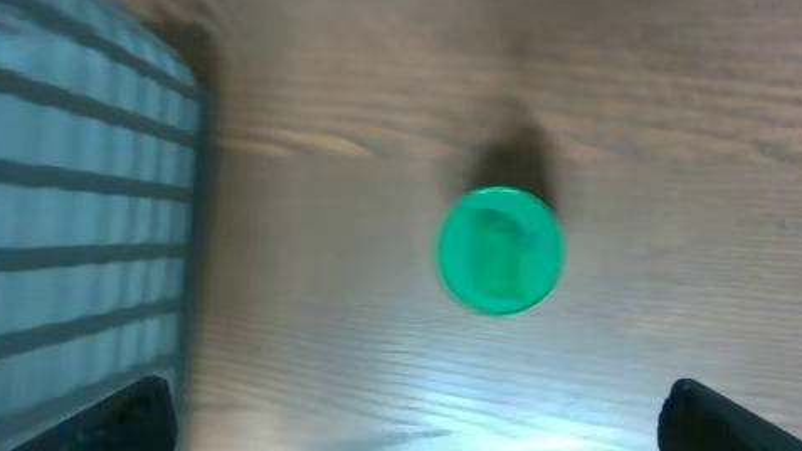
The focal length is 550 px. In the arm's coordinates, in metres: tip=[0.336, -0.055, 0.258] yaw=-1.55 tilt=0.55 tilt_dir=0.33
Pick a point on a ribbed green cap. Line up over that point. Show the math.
Ribbed green cap: pixel (500, 238)
Spot straight below the gripper: (477, 307)
Gap right in the image ≈ 0.011 m
Gap up in the image ≈ 0.035 m
Image right, in the arm's axes = (cos(yaw), sin(yaw)) = (cos(-1.55), sin(-1.55)) = (0.021, -1.000)
Image up, in the arm's axes = (-sin(yaw), cos(yaw)) = (1.000, 0.021)
Move = gap right * image right + gap up * image up = 0.011 * (0.021, -1.000) + 0.035 * (1.000, 0.021) = (0.035, -0.010) m
Target = tip + move = (0.336, -0.055) + (0.035, -0.010) = (0.371, -0.065) m
Length of the move = sqrt(0.035^2 + (-0.010)^2) = 0.036 m
Lined up already (within 0.02 m)? 0.036 >= 0.02, so no
